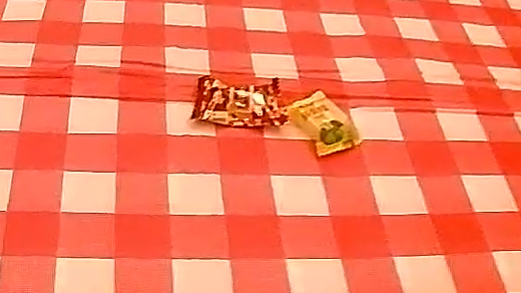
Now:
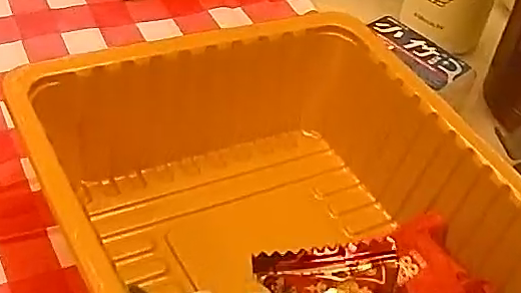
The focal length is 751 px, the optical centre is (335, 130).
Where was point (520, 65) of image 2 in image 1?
out of view
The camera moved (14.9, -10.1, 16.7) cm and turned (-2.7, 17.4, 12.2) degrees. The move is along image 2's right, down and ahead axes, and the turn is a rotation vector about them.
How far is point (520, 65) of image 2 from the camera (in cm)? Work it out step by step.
Match in image 1: out of view, so can't triangulate
Depth ≈ 49.5 cm
